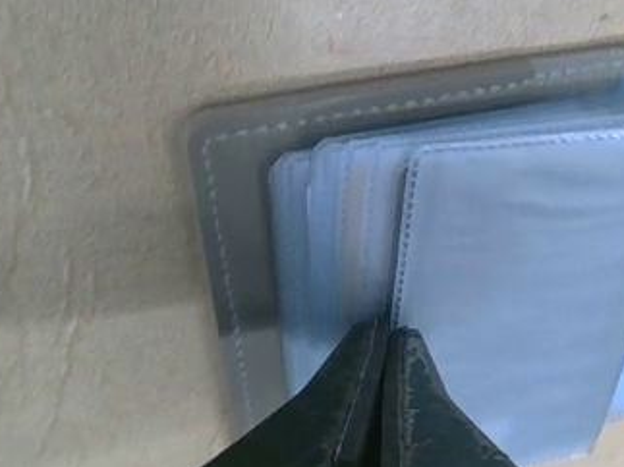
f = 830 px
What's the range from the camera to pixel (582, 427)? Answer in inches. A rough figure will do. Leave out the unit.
7
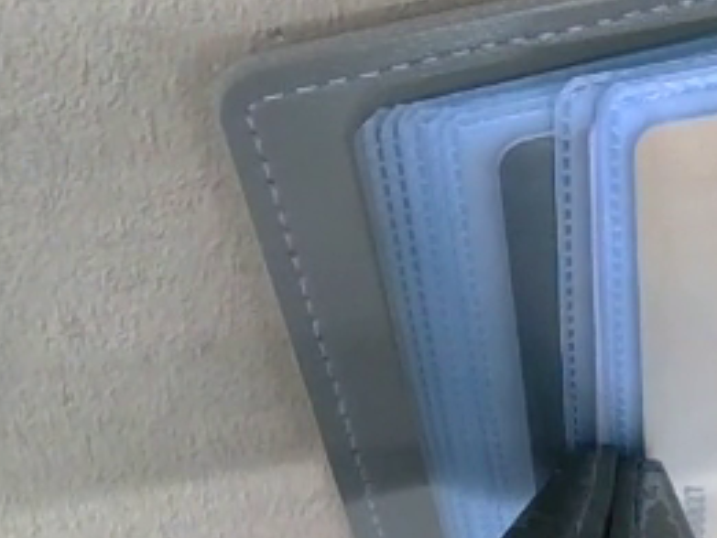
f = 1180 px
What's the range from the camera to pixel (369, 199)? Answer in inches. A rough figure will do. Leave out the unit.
5
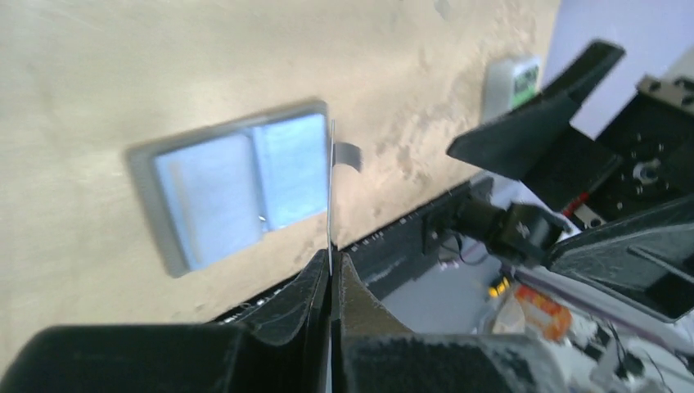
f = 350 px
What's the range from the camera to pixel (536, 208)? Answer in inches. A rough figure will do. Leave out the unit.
19
